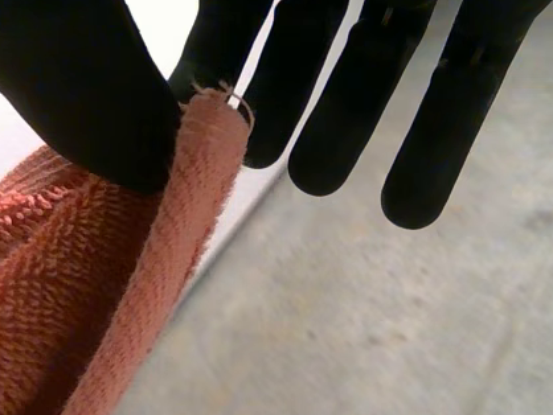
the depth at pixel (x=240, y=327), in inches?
It's about 35.7 inches away.

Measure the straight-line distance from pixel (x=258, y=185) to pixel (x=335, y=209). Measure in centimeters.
Around 19.5 centimeters, point to point.

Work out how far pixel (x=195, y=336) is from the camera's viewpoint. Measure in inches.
36.8 inches from the camera.

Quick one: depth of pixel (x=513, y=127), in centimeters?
Close to 98.1 centimeters.

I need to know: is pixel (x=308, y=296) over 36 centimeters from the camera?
Yes.

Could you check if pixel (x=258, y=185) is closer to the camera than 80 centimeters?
No.

